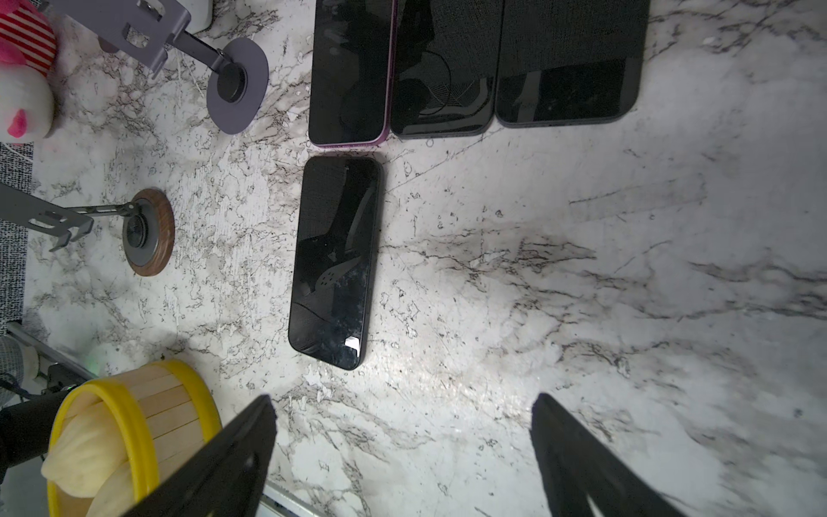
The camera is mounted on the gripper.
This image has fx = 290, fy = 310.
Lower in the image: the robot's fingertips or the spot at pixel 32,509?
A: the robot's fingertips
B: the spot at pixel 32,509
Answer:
B: the spot at pixel 32,509
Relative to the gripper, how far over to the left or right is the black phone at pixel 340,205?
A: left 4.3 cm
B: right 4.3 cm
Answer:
A: left 4.3 cm
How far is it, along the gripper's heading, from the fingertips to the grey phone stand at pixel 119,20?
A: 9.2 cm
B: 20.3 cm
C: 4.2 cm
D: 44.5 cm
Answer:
B: 20.3 cm
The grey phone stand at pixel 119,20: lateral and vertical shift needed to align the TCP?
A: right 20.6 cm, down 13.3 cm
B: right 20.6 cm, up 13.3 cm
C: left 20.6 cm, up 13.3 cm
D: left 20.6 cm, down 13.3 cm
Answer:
C: left 20.6 cm, up 13.3 cm
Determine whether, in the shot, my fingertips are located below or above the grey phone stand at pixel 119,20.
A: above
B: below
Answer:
B: below
